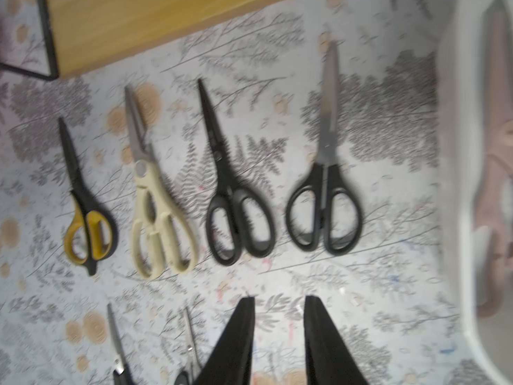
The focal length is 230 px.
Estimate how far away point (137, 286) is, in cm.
27.4
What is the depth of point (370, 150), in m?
0.199
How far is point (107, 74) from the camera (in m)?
0.271
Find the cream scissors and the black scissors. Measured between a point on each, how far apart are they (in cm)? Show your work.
Cream scissors: at (160, 232), depth ≈ 24.7 cm
Black scissors: at (232, 193), depth ≈ 22.7 cm
Offset in the image plane ≈ 8.9 cm
Depth offset = 24.7 − 22.7 = 2.0 cm
Distance = √(offset in the image plane² + depth offset²) = √(8.9² + 2.0²) = 9.1 cm
